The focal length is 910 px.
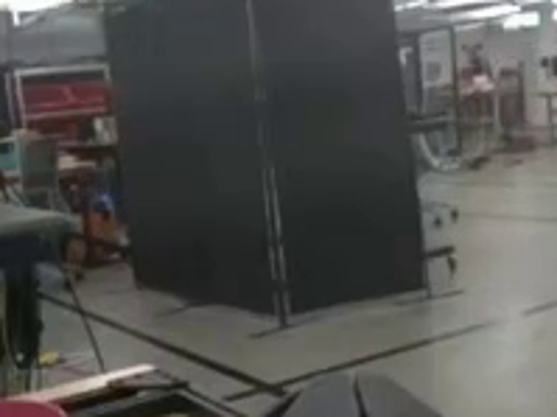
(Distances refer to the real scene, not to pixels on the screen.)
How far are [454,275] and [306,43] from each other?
1.482m

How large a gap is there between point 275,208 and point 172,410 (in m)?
3.203

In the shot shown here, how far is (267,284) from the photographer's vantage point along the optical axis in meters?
4.107

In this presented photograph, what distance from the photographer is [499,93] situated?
5470 mm

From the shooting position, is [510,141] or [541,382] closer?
[541,382]

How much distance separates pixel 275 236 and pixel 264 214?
0.111 meters

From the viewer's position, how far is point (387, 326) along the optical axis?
13.049 ft

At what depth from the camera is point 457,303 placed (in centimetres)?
418.6

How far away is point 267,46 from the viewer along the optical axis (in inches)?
156.48

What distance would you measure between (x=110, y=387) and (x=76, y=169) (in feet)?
13.547

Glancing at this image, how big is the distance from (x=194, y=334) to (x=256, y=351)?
0.415 meters

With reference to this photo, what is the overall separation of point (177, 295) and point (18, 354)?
2847 millimetres

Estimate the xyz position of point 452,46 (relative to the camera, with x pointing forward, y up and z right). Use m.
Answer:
(5.388, 0.943, 1.010)

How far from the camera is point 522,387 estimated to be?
122.19 inches

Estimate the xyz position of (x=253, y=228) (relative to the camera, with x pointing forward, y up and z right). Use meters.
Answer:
(4.109, -0.091, -0.116)

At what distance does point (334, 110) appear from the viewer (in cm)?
412.6

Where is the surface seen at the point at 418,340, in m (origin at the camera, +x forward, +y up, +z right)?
(3.720, -0.540, 0.570)

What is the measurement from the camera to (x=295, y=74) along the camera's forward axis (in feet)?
13.253

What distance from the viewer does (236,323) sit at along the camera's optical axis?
4165mm
